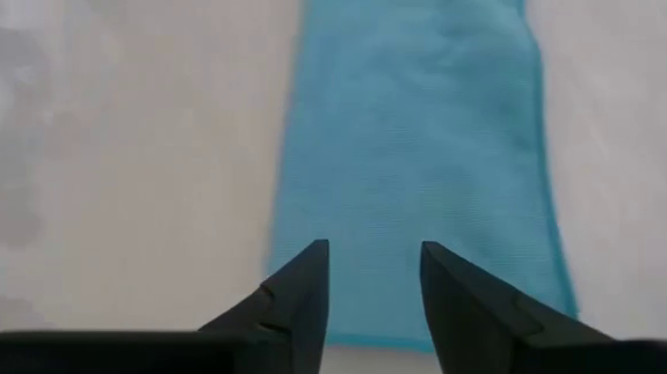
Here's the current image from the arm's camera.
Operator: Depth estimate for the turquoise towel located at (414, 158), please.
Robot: approximately 212 mm
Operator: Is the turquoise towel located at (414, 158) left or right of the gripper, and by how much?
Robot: right: 30 mm
